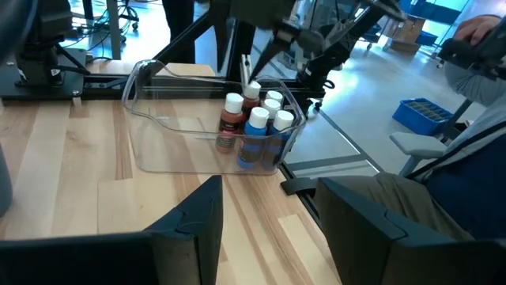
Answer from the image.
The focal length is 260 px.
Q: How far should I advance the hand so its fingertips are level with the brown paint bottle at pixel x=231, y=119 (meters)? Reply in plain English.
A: Along where the gripper points, the separation between its tips and the brown paint bottle at pixel x=231, y=119 is 0.289 m.
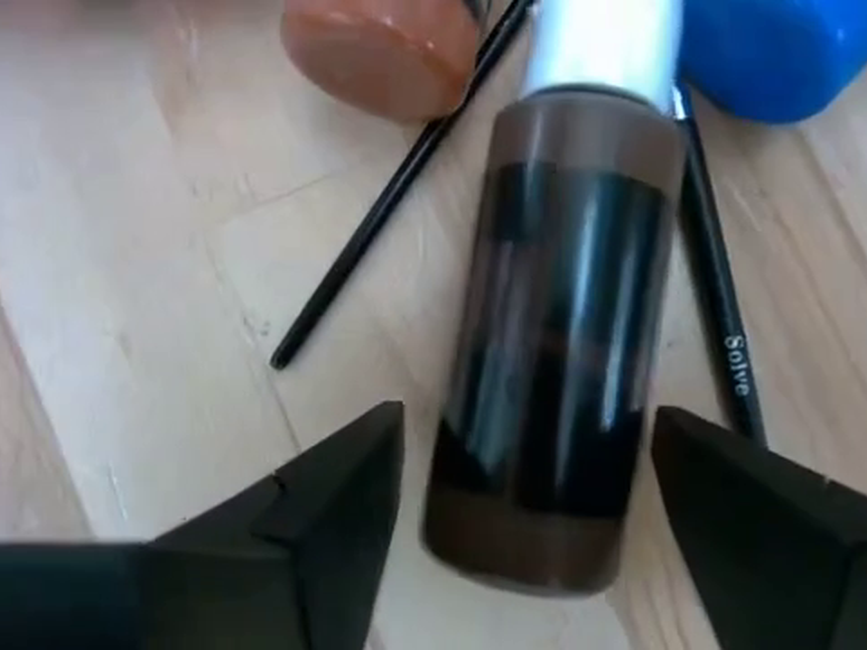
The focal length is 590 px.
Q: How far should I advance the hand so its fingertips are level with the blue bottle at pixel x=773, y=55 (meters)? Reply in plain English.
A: Along where the gripper points, the separation between its tips and the blue bottle at pixel x=773, y=55 is 0.013 m.
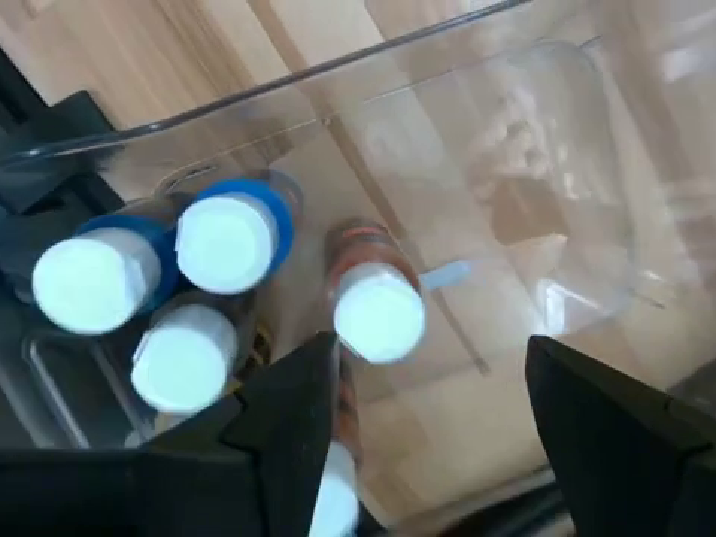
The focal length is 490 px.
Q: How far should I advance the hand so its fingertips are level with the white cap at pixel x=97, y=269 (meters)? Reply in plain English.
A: Along where the gripper points, the separation between its tips and the white cap at pixel x=97, y=269 is 0.025 m.
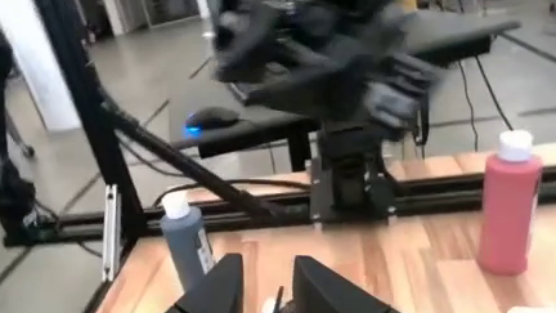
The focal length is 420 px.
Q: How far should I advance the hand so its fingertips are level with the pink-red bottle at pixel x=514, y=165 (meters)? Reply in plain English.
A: Along where the gripper points, the separation between its tips and the pink-red bottle at pixel x=514, y=165 is 0.313 m.
